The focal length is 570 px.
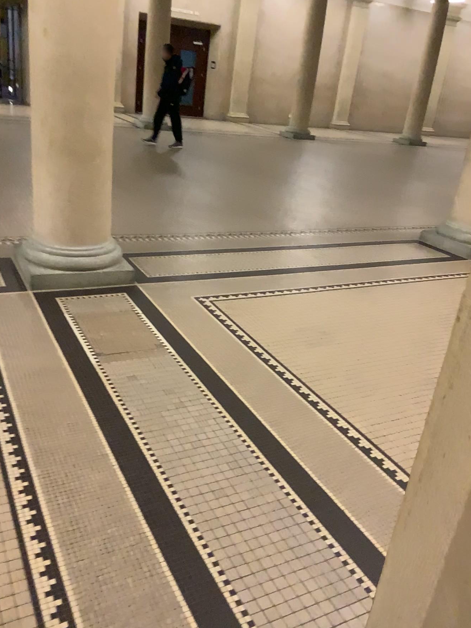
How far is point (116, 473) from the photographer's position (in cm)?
222

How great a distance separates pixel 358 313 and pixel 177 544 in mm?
2523

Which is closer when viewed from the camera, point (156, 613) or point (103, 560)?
point (156, 613)

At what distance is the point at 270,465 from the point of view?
238cm

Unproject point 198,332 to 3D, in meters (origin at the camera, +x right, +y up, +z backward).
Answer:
(-0.23, -0.11, -3.50)

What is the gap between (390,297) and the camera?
174 inches

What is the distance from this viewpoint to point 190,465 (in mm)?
2326

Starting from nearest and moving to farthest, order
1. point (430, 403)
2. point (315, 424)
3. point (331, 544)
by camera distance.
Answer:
point (430, 403) < point (331, 544) < point (315, 424)

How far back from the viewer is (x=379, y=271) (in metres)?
4.95

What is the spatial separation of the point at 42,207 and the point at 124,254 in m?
0.87

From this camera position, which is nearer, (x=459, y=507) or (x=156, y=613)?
(x=459, y=507)

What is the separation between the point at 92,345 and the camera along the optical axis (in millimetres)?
3164

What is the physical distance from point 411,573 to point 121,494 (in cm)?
136

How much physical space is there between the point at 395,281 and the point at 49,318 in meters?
2.82

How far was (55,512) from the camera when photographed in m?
1.98

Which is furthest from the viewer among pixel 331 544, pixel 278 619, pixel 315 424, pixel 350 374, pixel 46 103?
pixel 46 103

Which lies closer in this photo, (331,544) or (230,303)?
(331,544)

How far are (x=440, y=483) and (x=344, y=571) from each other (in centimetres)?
116

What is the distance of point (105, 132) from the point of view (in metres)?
3.75

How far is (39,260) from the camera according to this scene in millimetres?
3877

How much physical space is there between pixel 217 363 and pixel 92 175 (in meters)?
1.63

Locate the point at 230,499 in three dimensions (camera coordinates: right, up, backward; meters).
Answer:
(-0.02, -0.71, -2.16)

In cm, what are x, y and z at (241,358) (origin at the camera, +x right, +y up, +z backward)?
(3, -26, -324)
